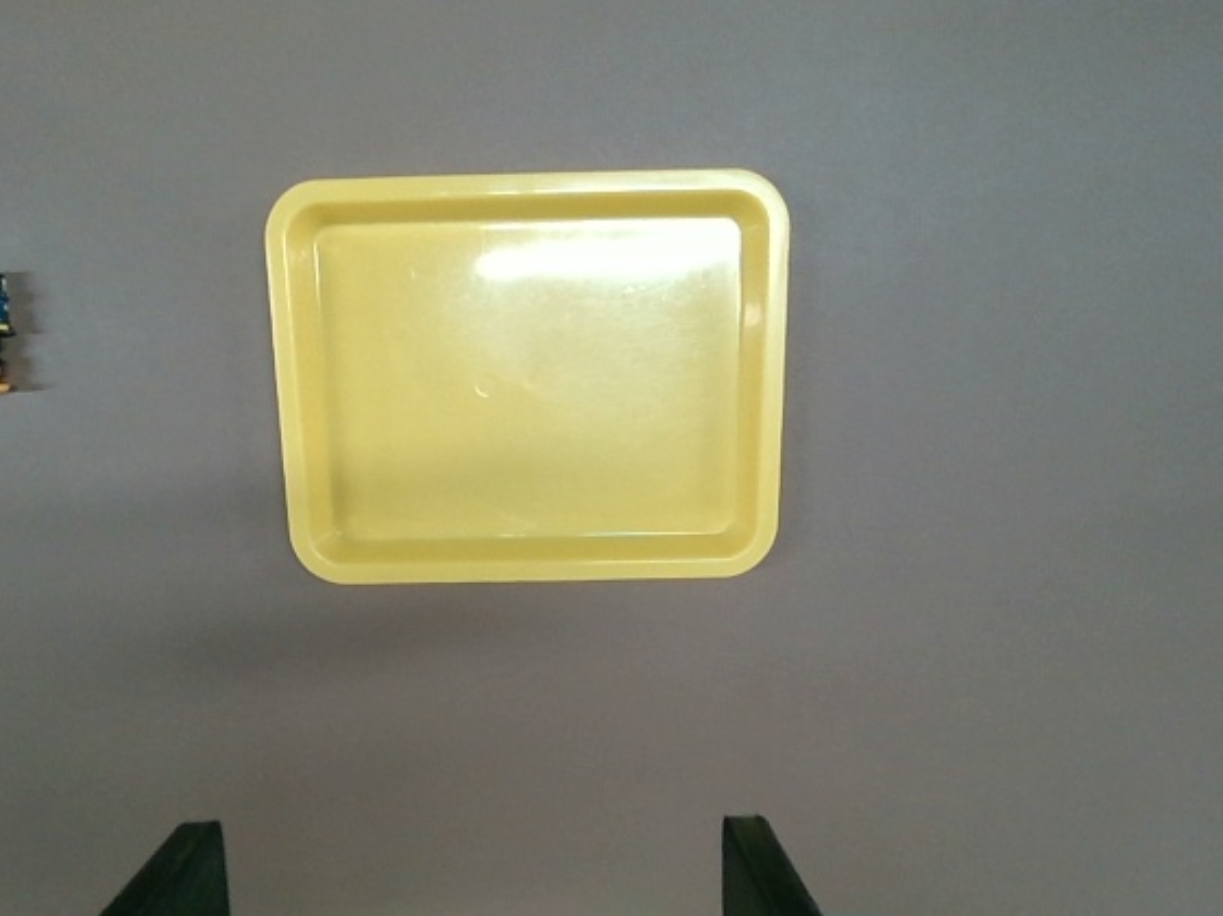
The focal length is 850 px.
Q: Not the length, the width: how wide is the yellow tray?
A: 32.9 centimetres.
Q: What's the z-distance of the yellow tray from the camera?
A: 57.4 centimetres.
